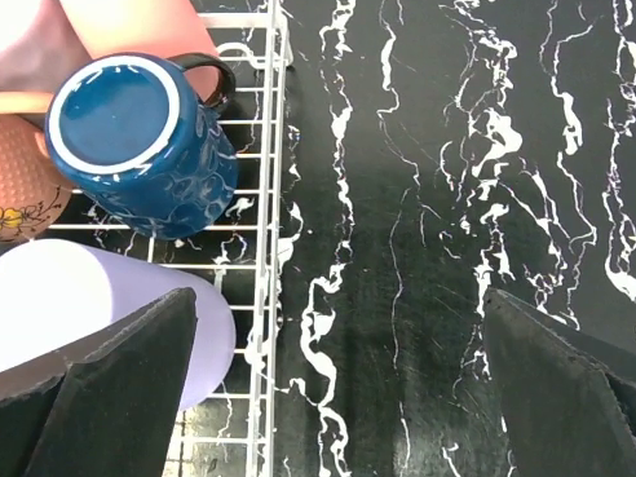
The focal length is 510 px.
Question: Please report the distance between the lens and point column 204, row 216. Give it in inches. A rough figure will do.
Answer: About 13 in.

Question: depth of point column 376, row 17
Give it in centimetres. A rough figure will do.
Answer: I'd estimate 42 cm.

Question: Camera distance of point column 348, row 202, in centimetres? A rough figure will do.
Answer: Maybe 38 cm.

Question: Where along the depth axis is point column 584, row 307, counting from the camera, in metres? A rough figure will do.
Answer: It's about 0.34 m away.

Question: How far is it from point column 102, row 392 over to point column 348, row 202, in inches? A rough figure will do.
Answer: I'd say 12 in.

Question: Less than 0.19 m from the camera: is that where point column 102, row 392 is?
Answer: yes

